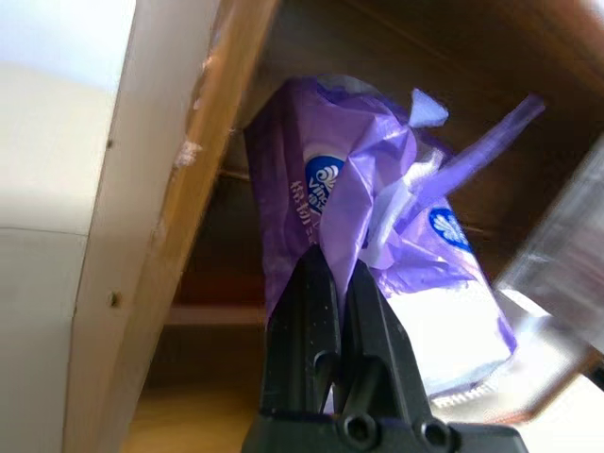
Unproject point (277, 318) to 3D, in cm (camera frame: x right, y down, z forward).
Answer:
(-0.5, 1.9, 7.7)

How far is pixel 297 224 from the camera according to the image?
114 mm

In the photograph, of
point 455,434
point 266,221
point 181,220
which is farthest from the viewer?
point 266,221

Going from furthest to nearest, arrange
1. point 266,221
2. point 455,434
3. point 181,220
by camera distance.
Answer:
point 266,221
point 181,220
point 455,434

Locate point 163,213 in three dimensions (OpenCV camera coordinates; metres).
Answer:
(-0.034, -0.003, 0.092)

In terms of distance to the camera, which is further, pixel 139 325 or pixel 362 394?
pixel 139 325

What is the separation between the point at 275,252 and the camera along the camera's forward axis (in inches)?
4.81

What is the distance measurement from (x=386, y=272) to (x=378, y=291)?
0.027 meters

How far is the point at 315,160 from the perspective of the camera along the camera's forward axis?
117 mm

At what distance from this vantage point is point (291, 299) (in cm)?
7.9

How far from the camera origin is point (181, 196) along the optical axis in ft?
0.295

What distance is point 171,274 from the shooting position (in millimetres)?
101

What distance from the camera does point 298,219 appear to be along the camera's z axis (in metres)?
0.114

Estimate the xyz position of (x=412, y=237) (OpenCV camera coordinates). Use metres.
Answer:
(0.037, 0.003, 0.123)

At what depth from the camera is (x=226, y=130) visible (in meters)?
0.086

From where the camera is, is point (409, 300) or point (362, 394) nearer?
point (362, 394)

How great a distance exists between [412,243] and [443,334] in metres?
0.030

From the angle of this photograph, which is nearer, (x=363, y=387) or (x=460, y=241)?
(x=363, y=387)

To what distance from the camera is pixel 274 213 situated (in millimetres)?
126

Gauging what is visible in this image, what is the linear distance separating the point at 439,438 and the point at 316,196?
6.9 cm

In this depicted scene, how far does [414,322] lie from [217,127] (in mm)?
76

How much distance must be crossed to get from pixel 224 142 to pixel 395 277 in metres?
0.061

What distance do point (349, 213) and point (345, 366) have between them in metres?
0.034
